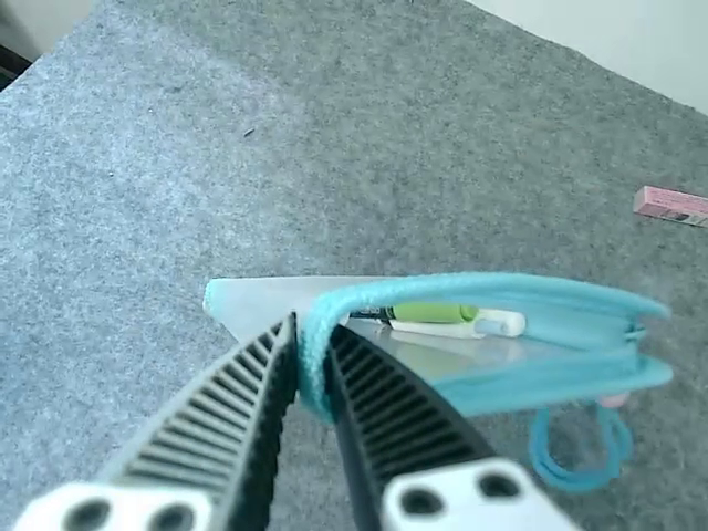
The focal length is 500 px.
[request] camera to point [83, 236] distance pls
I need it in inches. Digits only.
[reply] 14
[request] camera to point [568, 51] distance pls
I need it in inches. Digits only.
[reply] 16
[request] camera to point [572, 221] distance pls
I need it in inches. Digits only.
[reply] 14
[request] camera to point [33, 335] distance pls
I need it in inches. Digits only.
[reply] 13
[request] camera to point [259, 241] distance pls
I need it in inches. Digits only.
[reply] 14
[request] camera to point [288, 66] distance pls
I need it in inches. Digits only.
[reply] 16
